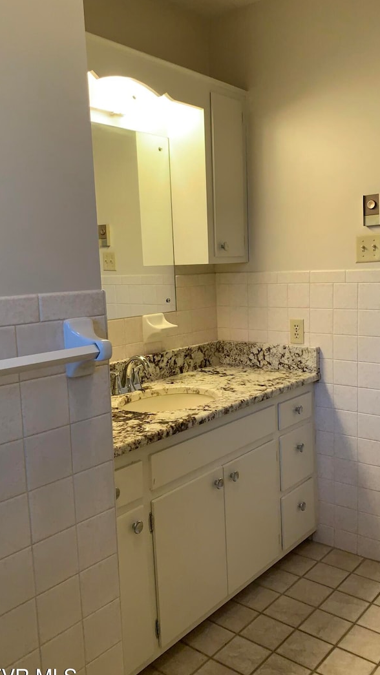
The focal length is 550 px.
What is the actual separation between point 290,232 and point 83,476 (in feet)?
5.33

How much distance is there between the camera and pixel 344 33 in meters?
2.20

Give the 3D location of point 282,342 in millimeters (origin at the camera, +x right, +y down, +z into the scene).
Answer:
(425, 24, 2529)

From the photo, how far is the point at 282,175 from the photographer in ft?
8.00

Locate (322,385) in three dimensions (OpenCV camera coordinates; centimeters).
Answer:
(59, 22, 243)

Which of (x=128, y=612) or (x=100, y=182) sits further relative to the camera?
(x=100, y=182)

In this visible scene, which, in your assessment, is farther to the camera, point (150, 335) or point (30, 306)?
point (150, 335)

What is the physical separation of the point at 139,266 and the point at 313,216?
2.56ft

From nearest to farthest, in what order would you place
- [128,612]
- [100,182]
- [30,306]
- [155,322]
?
[30,306]
[128,612]
[100,182]
[155,322]

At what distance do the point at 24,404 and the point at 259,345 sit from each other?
1659 millimetres

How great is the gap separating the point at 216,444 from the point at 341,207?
1119 millimetres

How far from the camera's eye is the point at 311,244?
2.39m

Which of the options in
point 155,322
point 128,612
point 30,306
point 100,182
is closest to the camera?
point 30,306

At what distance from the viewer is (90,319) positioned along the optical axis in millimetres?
1179

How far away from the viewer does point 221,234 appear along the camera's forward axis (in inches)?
95.1

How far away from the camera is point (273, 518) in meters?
2.24

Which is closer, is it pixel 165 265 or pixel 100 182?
pixel 100 182

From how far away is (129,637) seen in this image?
1608mm

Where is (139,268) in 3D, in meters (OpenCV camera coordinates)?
(-0.21, -0.28, 2.24)

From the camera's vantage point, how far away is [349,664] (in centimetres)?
176

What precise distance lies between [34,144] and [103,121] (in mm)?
1089

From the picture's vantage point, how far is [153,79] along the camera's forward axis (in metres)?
2.06

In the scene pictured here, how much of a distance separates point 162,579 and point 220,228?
56.4 inches
